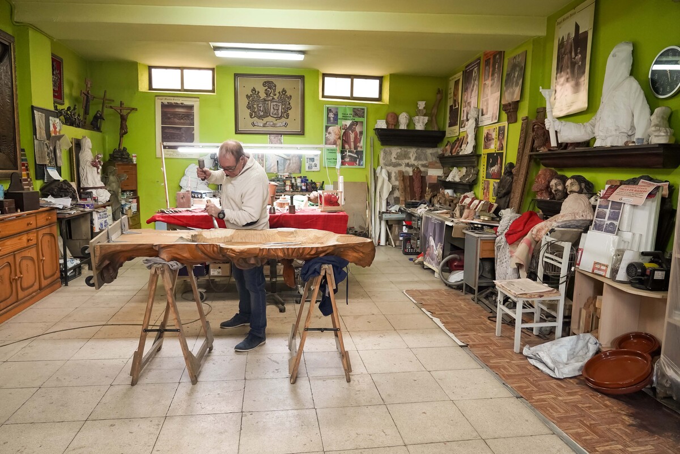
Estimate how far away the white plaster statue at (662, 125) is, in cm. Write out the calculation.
Edges: (661, 106), (661, 143)
True span: about 27.1 cm
Span in pixels = 143 - 106 = 37 px
Focal length: about 450 px
Distance = focal length * true span / span in pixels = 450 * 27.1 / 37 = 329.6 cm
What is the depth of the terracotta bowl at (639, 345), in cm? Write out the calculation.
Edges: (613, 339), (660, 350)
True span: about 34.8 cm
Span in pixels = sqrt((660 - 613)^2 + (350 - 339)^2) = 48 px
Distance = focal length * true span / span in pixels = 450 * 34.8 / 48 = 326.2 cm
